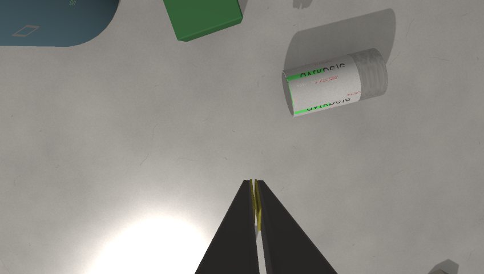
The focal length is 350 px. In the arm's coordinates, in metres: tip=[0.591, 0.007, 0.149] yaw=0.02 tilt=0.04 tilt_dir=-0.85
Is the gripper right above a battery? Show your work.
Battery: at (334, 81)
Spot straight below the gripper: (245, 142)
Offset right in the picture ~ 0.043 m
Offset up in the picture ~ 0.040 m
Picture right, in the arm's axes = (cos(yaw), sin(yaw)) = (cos(0.02), sin(0.02)) = (1.000, 0.020)
Picture up, in the arm's axes = (-sin(yaw), cos(yaw)) = (-0.020, 1.000)
Move = offset right * picture right + offset up * picture up = 0.043 * (1.000, 0.020) + 0.040 * (-0.020, 1.000) = (0.042, 0.041) m
Goal = tip + move = (0.591, 0.007) + (0.042, 0.041) = (0.633, 0.048) m
Distance to move = sqrt(0.042**2 + 0.041**2) = 0.059 m
Lined up (within 0.02 m)? 0.059 >= 0.02, so no
